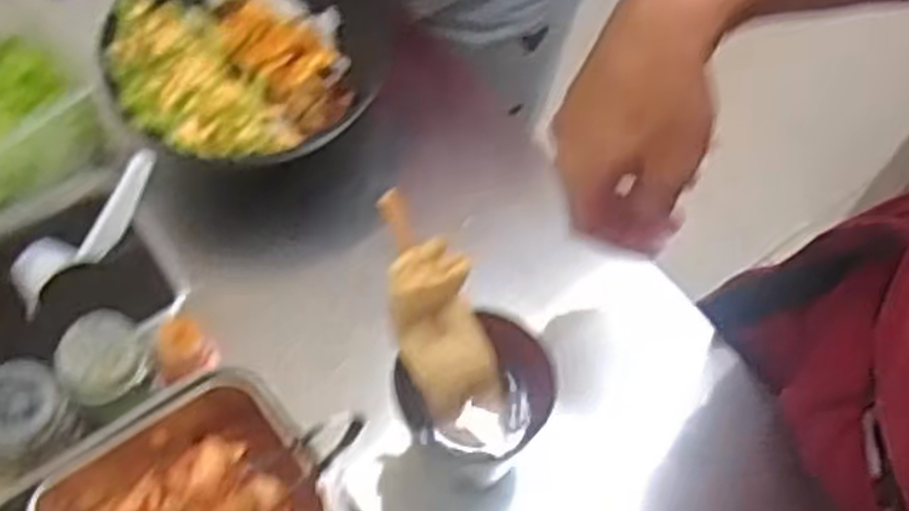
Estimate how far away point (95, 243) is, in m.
0.554
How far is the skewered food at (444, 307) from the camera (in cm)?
47.6
